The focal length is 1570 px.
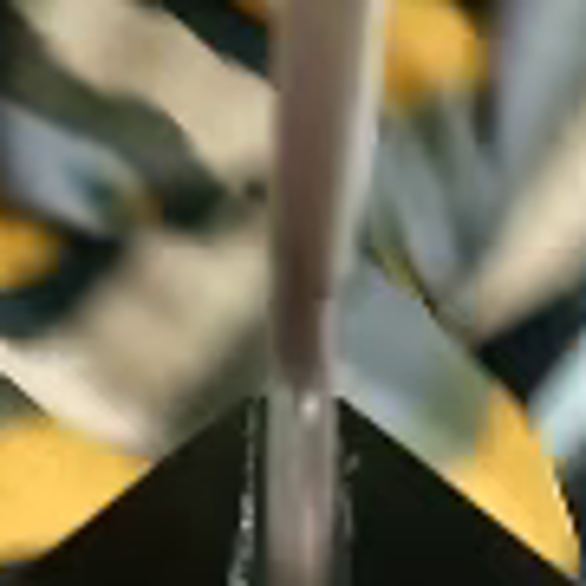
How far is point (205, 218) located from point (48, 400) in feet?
0.134

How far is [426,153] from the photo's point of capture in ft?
0.941

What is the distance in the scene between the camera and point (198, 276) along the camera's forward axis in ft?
0.844

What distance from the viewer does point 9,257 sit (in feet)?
0.790

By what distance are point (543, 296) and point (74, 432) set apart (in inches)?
4.29

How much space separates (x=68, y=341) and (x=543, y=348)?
0.432ft

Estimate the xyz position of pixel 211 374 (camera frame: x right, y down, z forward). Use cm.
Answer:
(-1.3, 1.3, 25.2)

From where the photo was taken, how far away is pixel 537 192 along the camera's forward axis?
0.289 meters

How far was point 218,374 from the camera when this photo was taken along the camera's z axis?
0.252m

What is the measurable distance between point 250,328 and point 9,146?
5.0 centimetres

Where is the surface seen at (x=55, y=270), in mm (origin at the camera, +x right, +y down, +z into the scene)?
(-37, -4, 246)

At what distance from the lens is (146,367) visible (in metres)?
0.246

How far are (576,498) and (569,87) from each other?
99mm

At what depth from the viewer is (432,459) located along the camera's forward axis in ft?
0.864

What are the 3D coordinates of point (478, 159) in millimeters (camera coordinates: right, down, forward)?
(34, -25, 288)

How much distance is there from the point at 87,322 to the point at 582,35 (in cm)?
10.8

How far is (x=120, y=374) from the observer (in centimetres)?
24.3

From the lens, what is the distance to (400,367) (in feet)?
0.879
